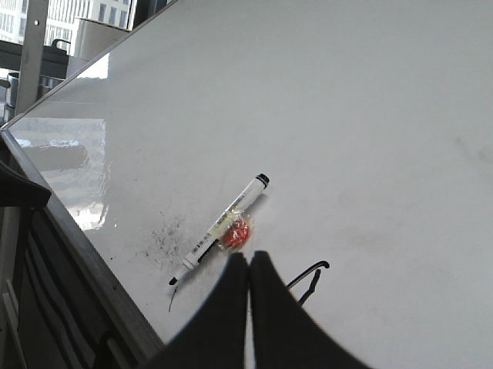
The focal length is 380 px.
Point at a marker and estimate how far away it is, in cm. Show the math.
Pixel: (256, 187)
Endpoints: (169, 284), (266, 176)
Size in pixels = √((266 - 169)² + (284 - 176)²) = 145 px
Actual size ≈ 14.0 cm
Depth = focal length · actual size / size in pixels = 380 · 14.0 / 145 = 36.7 cm
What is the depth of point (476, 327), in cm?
24.7
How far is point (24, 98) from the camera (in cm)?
86.4
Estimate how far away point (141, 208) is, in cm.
46.8
